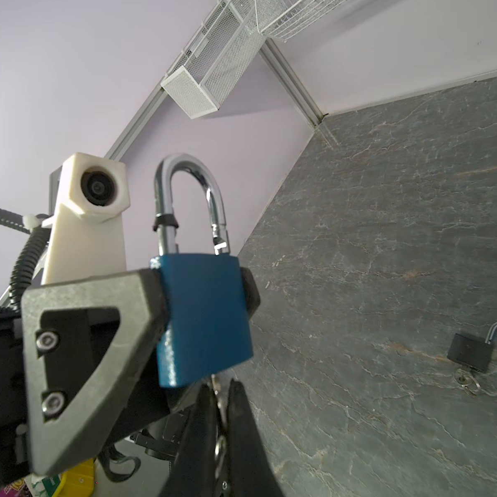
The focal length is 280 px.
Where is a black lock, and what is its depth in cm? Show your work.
Position in the image: (470, 350)
Edge pixels: (465, 366), (476, 337)
Span in the image = √((476 − 465)² + (366 − 337)²) = 31 px
Physical span ≈ 3.1 cm
Depth = focal length × physical span / span in the image = 280 × 3.1 / 31 = 28.0 cm
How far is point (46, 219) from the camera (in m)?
0.18
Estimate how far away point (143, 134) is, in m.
0.66
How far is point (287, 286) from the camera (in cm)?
56.4
